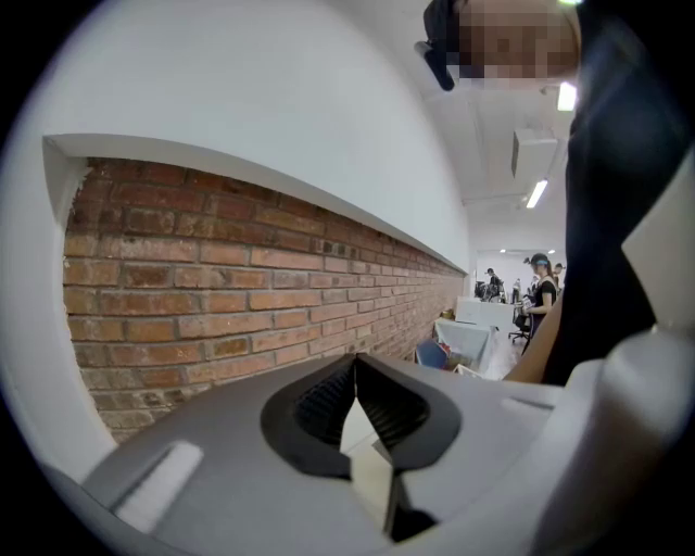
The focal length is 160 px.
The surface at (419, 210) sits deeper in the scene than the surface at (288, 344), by fourteen inches.
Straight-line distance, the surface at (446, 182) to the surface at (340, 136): sixty-four inches.
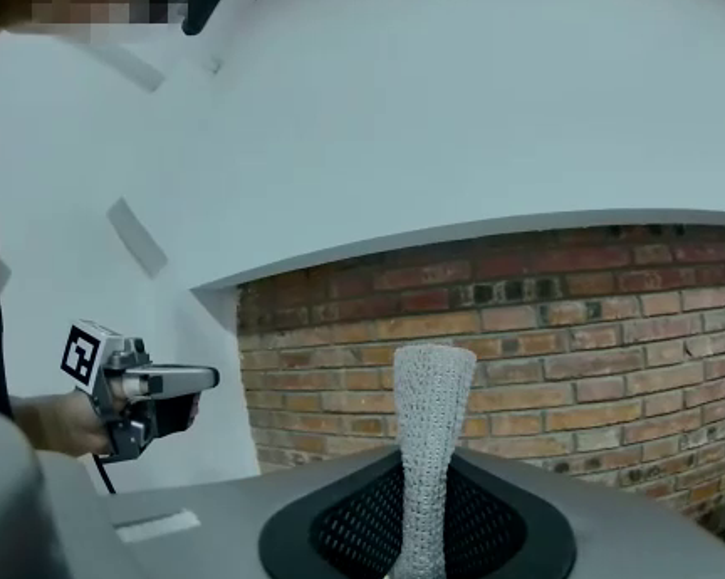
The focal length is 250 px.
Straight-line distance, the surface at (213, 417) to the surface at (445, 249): thirty-one inches.
